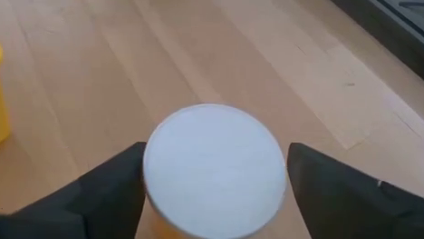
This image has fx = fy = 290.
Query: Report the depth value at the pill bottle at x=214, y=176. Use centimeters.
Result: Approximately 9.4 centimetres
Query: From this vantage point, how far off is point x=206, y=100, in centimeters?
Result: Approximately 18.8 centimetres
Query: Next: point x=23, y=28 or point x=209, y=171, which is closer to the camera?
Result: Point x=209, y=171
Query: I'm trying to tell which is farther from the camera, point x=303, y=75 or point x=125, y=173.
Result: Point x=303, y=75
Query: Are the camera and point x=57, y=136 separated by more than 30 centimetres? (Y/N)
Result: N
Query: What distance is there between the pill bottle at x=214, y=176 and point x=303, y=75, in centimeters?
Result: Approximately 14.6 centimetres
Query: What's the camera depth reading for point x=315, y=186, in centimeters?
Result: Approximately 8.9 centimetres
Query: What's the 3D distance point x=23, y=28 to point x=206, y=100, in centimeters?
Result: Approximately 13.4 centimetres
